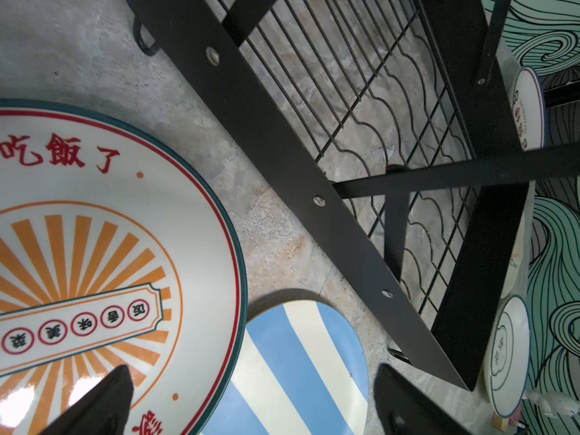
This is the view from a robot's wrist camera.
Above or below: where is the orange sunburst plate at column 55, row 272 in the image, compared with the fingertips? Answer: above
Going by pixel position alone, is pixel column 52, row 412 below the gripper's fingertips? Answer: yes
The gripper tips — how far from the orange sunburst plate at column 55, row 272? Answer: 11.8 cm
